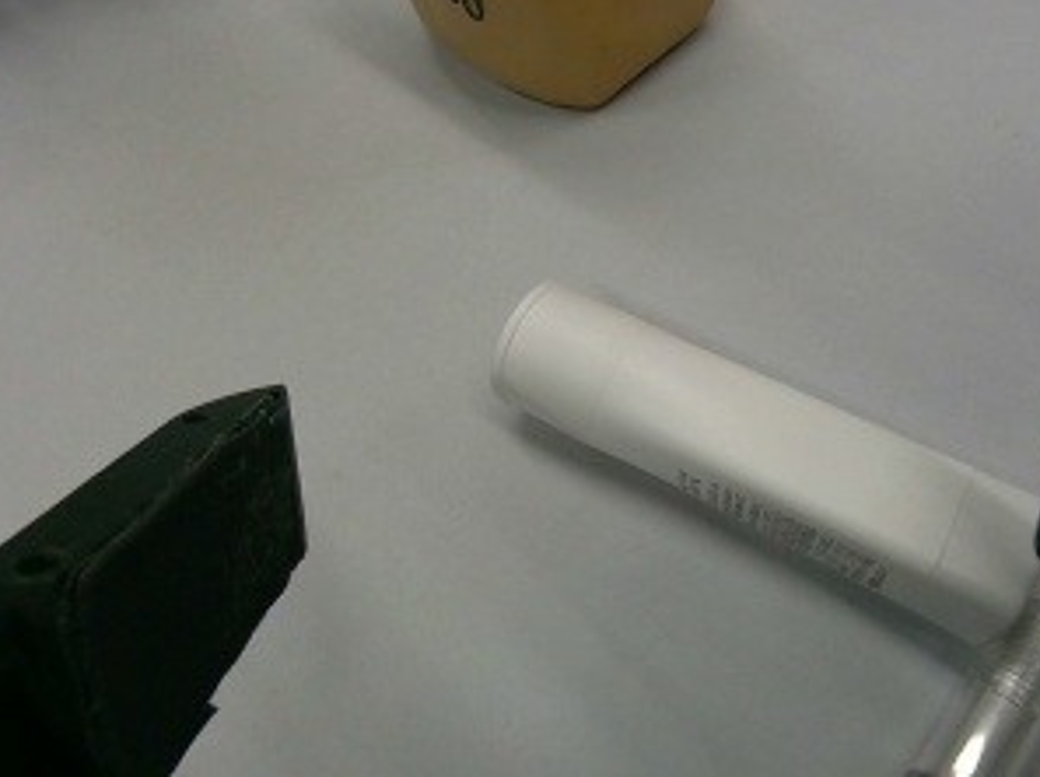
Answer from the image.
Suppose the white tube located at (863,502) leans over sideways onto the tan cup. Which side of the white tube should be propped, left or right, camera's view? -> Left.
Does a band rising from the image's bottom edge touch the tan cup before it touches the white tube? -> No.
If the aim is to nudge the white tube so it ends up nearer the tan cup, should the gripper contact the white tube on its left or right side from the camera's perspective? -> Right.
If a background remover erased everything farther away than the nearer of the tan cup and the white tube, would the tan cup survive? -> No.
A rope from the camera is just long enough to reach the white tube. Would it reach the tan cup too? -> No.
